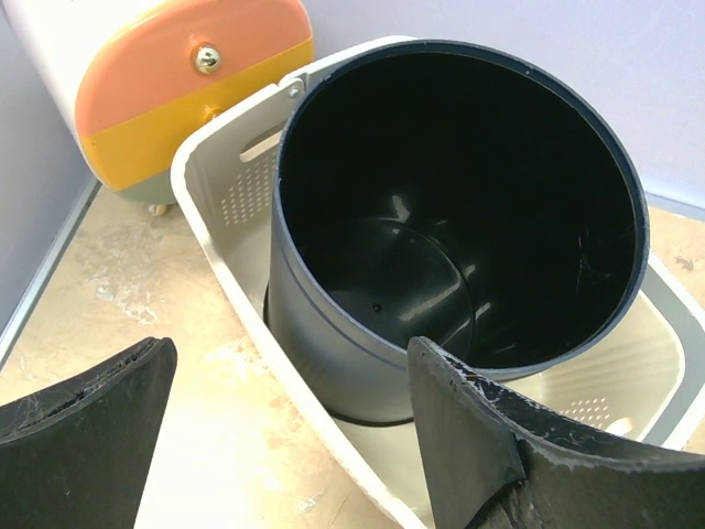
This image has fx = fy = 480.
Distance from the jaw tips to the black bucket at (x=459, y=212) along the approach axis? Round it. 27 cm.
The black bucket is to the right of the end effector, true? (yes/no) Yes.
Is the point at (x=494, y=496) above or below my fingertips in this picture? Below.
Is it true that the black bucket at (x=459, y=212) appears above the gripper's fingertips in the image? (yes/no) Yes.
